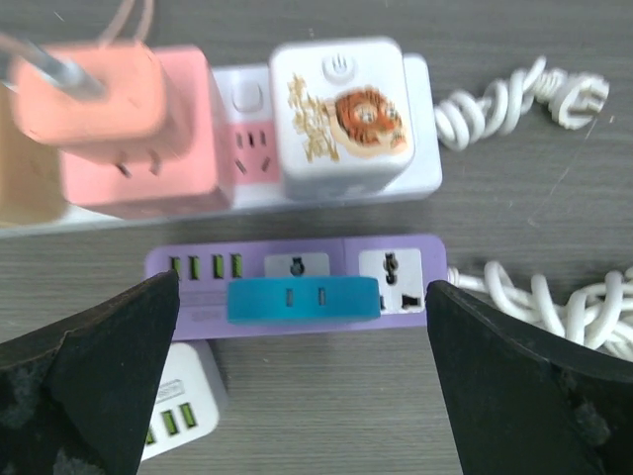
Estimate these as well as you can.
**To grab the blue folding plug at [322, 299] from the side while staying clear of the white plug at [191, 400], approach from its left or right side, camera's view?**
right

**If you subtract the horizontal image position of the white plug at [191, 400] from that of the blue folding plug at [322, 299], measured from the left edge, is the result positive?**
yes

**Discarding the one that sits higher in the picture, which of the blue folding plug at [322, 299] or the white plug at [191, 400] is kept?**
the white plug

